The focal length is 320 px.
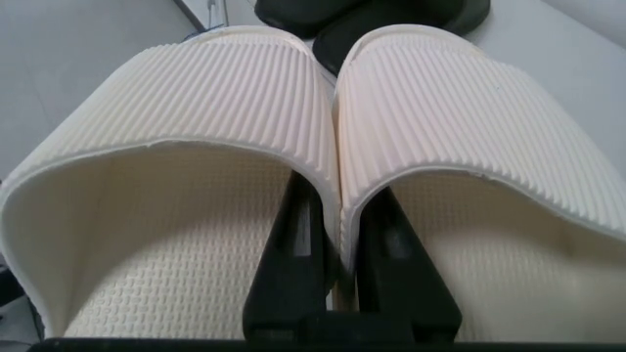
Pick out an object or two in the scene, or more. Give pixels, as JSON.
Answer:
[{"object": "white slippers", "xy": [324, 146]}]

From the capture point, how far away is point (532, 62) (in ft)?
1.369

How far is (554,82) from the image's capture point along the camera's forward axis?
15.82 inches

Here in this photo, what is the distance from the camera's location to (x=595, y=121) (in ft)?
1.200

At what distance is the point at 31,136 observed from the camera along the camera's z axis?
1.195m

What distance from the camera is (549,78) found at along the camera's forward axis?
40.5cm
